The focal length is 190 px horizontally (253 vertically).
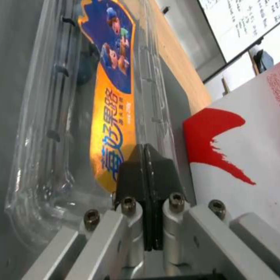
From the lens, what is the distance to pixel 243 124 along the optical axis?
277 millimetres

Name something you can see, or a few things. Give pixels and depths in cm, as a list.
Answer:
- orange-and-blue sticker (114,117): 14.4 cm

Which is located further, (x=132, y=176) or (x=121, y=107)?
(x=121, y=107)

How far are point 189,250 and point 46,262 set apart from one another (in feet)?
0.201

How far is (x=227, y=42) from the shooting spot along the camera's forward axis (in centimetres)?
268.8

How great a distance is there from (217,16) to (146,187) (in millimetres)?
2819

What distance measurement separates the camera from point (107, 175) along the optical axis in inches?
5.18

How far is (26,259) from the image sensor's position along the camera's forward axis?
3.74 inches

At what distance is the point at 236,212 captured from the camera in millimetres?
244

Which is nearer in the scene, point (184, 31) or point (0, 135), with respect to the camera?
point (0, 135)

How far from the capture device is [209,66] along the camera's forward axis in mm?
3249

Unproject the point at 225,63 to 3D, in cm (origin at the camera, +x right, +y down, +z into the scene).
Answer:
(130.0, -88.1, 298.8)

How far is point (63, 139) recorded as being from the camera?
0.510ft

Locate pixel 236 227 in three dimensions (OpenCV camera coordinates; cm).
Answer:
(4.1, 2.8, 8.3)

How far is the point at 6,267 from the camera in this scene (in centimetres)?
8.7

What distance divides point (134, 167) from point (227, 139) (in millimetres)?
210

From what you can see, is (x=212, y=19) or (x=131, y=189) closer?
(x=131, y=189)
